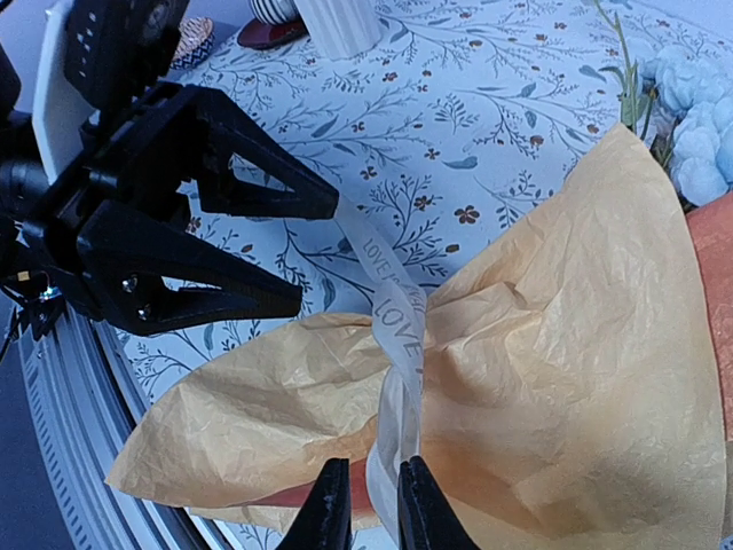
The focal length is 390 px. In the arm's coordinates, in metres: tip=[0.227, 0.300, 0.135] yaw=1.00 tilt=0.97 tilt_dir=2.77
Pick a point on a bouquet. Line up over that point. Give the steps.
Bouquet: at (672, 88)
Going straight down, the gripper lands at: (437, 467)
Gap right in the picture ≈ 0.186 m
Gap up in the picture ≈ 0.180 m
Picture right, in the arm's axes = (cos(yaw), sin(yaw)) = (cos(1.00), sin(1.00)) = (0.540, 0.841)
Picture up, in the arm's axes = (-sin(yaw), cos(yaw)) = (-0.841, 0.540)
Move = gap right * picture right + gap up * picture up = 0.186 * (0.540, 0.841) + 0.180 * (-0.841, 0.540) = (-0.051, 0.254) m
New position = tip + move = (0.227, 0.300) + (-0.051, 0.254) = (0.176, 0.554) m
Length of the move = sqrt((-0.051)^2 + 0.254^2) = 0.259 m
Lined up before moving (within 0.02 m)? 0.259 >= 0.02, so no
